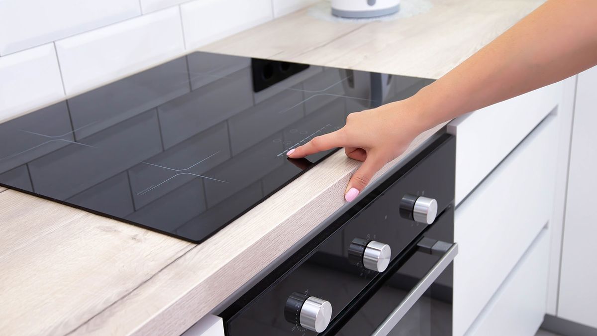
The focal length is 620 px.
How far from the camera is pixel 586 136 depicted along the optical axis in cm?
156

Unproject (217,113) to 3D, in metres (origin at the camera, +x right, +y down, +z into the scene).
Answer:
(-0.13, -0.09, 1.02)

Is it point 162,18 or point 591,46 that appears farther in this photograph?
point 162,18

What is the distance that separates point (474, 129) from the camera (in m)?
1.07

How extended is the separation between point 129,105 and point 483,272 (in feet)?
2.46

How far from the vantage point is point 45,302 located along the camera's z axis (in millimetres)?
558

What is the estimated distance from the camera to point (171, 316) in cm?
55

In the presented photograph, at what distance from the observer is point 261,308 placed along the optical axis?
0.66 metres

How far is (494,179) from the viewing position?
1205mm

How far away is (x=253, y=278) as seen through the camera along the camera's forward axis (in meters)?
0.67

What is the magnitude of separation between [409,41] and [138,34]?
56 centimetres

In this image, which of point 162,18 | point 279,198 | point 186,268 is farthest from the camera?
point 162,18

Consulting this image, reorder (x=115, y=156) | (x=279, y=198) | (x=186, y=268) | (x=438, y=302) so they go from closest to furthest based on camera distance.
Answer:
(x=186, y=268)
(x=279, y=198)
(x=115, y=156)
(x=438, y=302)

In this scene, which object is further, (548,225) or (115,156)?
(548,225)

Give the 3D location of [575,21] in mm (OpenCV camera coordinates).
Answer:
(289, -153, 648)

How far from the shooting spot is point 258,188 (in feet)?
2.41

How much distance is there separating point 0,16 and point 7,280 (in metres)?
0.59

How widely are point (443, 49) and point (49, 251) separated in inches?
33.2

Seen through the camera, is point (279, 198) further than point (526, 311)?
No

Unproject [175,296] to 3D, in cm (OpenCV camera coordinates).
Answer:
(-11, 11, 55)

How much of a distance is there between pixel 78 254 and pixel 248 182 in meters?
0.21

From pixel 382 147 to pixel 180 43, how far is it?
29.2 inches

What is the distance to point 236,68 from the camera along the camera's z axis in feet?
4.09
